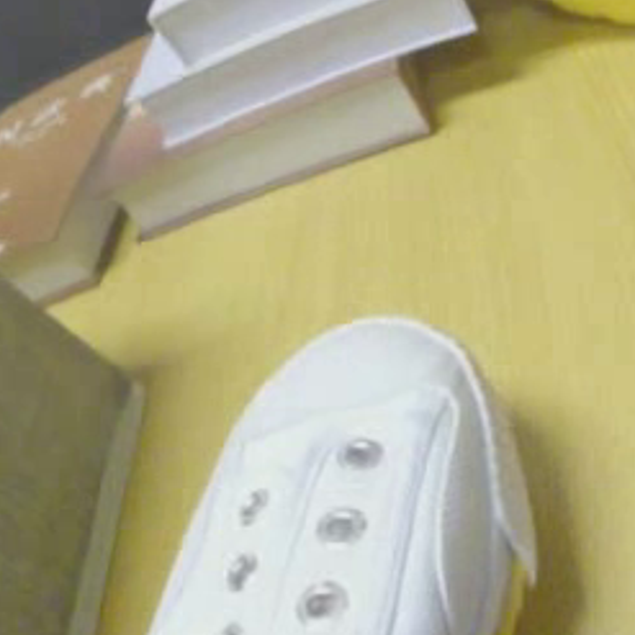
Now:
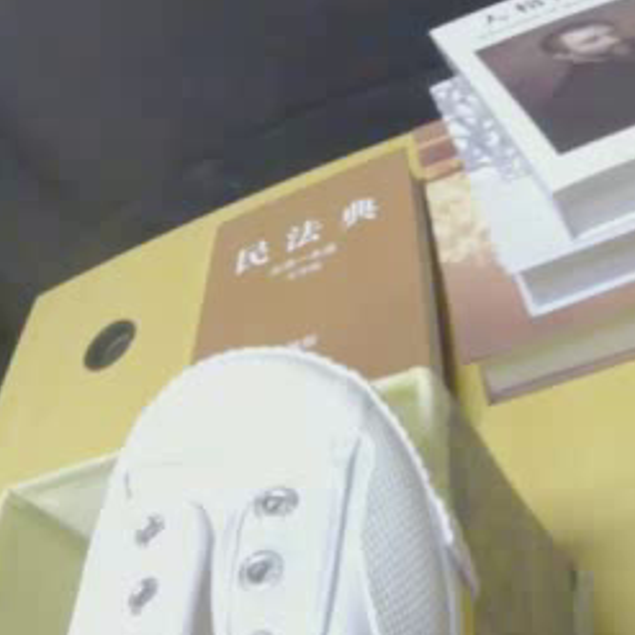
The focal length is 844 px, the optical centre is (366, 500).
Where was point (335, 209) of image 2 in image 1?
[81, 87]
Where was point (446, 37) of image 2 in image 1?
out of view
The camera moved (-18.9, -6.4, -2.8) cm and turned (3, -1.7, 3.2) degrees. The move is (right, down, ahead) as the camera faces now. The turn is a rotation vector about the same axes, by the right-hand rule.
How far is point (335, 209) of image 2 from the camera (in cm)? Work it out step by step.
Match in image 1: (81, 87)
Lens distortion: too large to triangulate
Depth ≈ 56.3 cm
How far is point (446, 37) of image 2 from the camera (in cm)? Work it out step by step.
Match in image 1: out of view, so can't triangulate
Depth ≈ 51.9 cm
